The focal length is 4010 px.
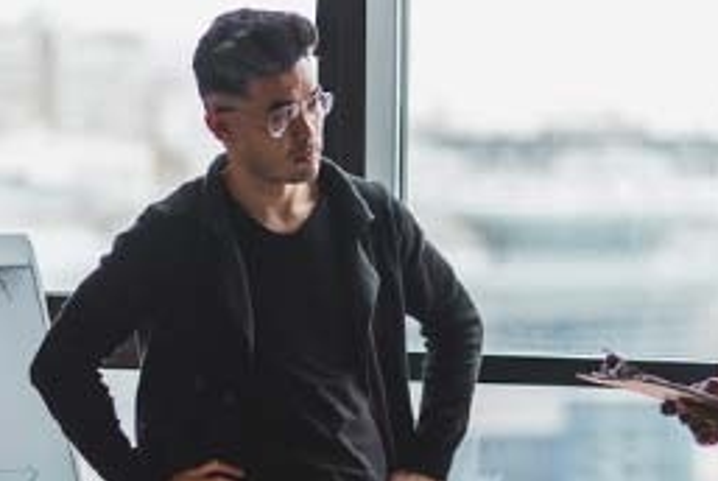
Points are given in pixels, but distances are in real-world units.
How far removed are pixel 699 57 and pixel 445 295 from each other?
0.70 m

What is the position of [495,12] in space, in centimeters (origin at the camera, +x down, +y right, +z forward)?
(-39, 24, 692)

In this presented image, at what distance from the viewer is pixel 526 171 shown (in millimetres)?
6873

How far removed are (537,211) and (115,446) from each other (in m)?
1.05

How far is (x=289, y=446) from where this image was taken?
597 centimetres

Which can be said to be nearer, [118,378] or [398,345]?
[398,345]

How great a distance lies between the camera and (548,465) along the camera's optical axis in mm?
6834

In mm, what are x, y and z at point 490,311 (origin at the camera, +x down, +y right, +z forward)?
(123, 227, 6925)

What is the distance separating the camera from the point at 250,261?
602 cm

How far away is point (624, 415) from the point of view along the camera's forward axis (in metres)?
6.76

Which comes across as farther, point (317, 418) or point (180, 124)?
point (180, 124)

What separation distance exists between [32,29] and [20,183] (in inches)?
11.4

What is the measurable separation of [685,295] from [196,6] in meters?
1.16

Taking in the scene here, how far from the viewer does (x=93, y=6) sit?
24.4 feet

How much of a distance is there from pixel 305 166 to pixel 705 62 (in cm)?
100

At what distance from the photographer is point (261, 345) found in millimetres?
5989

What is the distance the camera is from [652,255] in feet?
22.1

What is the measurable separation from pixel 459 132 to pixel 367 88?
0.18m

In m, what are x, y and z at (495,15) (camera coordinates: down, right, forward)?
(-0.39, 0.24, 6.92)

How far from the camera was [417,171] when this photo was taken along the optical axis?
23.0ft

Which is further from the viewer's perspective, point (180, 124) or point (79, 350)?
point (180, 124)
